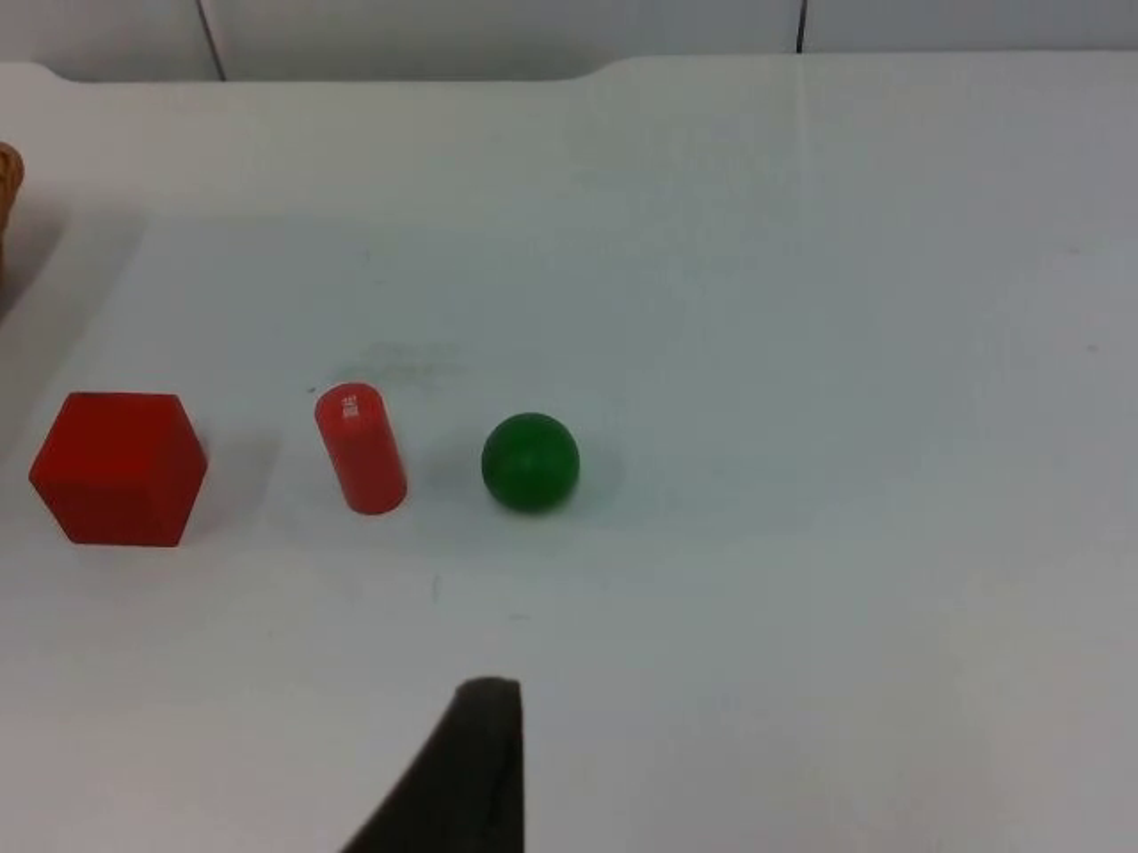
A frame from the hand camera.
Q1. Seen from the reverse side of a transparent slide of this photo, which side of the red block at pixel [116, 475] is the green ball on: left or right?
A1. left

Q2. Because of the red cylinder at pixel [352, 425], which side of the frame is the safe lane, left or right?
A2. right

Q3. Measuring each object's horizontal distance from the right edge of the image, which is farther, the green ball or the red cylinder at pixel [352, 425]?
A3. the red cylinder

